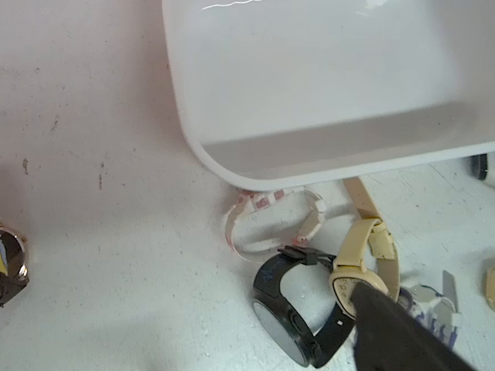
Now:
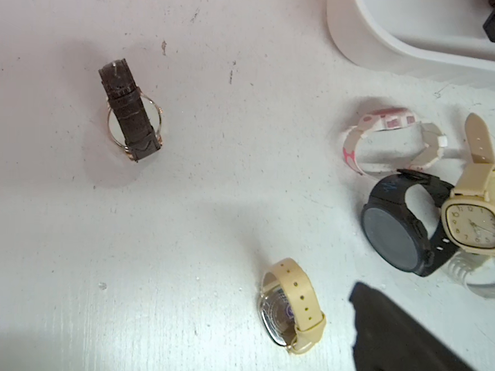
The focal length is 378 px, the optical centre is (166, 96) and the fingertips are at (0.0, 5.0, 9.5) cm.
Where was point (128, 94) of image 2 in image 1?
out of view
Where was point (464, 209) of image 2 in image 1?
[347, 282]
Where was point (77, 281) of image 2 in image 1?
out of view
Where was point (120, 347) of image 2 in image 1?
out of view
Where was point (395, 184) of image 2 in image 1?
[272, 271]
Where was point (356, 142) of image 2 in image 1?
[232, 227]
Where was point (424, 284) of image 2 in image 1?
out of view
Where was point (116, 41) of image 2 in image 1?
out of view
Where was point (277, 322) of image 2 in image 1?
out of view
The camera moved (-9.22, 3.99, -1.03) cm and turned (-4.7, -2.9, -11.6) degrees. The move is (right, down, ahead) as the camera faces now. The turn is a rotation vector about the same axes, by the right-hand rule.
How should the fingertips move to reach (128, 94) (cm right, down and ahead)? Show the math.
Same point in image 1: out of view, so can't triangulate
Estimated depth ≈ 22.5 cm
Right of the camera = (x - centre x) · depth / focal length = (128 - 166) · 22.5 / 378 = -2.3 cm
Down from the camera = (y - centre y) · depth / focal length = (94 - 96) · 22.5 / 378 = -0.1 cm
From the fingertips = (right, down, depth) - fingertips = (-2.3, -0.1, 22.5) - (0.0, 5.0, 9.5) = (-2.3, -5.1, 13.0) cm
Would the fingertips close on that exact spot? no
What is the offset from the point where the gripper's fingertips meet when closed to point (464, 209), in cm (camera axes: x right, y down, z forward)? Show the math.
Same point in image 1: (347, 282)
Lens distortion: small
Corrected for the turn = (347, 282) rotated by (4.7, 2.9, 11.6) degrees = (325, 282)
Shift in x = 325 - 464 = -139 px
Pixels from centre = 325 - 166 = 159 px
Depth = (focal length · move right - pixels from centre · move ahead) / shift = (378 · (-9.22) - 159 · (-1.03)) / (-139) = (-3485.16 - (-163.77)) / (-139) = -3321.39 / (-139) = 23.9 cm
Right of the camera ≈ 18.8 cm
Down from the camera ≈ 6.7 cm
From the fingertips = (right, down, depth) - fingertips = (18.8, 6.7, 23.9) - (0.0, 5.0, 9.5) = (18.8, 1.7, 14.4) cm
Would the fingertips close on that exact spot? no
